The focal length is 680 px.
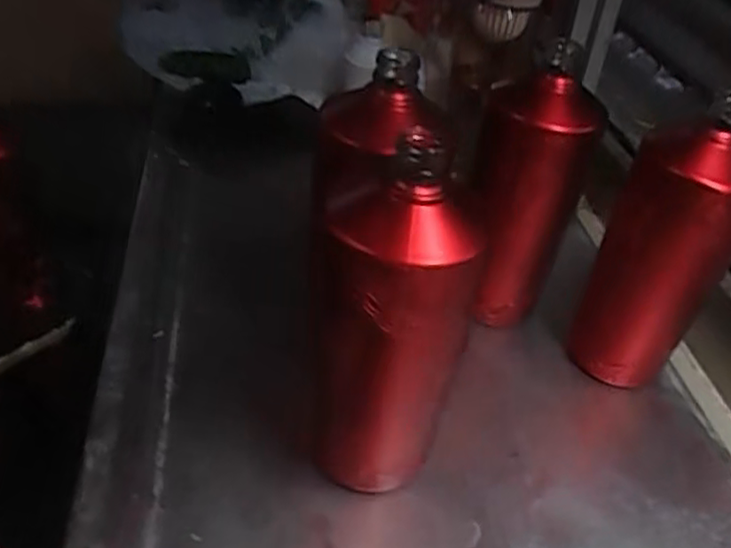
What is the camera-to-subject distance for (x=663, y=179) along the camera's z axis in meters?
0.422

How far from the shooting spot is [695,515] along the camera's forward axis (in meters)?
0.424

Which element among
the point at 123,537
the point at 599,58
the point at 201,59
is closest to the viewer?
the point at 123,537

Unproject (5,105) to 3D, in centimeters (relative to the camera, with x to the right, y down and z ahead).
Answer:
(-60.4, -28.3, 118.6)

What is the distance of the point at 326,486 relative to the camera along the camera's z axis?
412 millimetres

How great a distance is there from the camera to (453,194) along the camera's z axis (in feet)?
1.628

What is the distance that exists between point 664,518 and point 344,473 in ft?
0.676

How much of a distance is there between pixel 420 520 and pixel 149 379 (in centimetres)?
20.7

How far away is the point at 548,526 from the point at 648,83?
2.687 feet

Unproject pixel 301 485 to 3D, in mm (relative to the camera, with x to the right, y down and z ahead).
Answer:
(-38, 128, 413)

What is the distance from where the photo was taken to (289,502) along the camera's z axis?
0.402 meters

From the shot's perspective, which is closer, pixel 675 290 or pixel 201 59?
pixel 675 290

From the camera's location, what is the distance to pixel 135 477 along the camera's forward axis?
0.402 metres

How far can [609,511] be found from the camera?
0.420 meters

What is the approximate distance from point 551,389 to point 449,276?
233mm

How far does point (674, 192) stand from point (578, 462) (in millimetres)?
188

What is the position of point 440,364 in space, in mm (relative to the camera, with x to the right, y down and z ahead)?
(39, 47, 352)

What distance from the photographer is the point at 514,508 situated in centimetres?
41.3

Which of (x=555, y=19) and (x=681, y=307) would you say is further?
(x=555, y=19)

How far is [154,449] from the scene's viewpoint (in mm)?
420

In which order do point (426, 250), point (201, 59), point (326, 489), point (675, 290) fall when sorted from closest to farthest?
1. point (426, 250)
2. point (326, 489)
3. point (675, 290)
4. point (201, 59)

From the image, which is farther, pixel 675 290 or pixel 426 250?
pixel 675 290

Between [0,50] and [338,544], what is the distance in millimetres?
1072
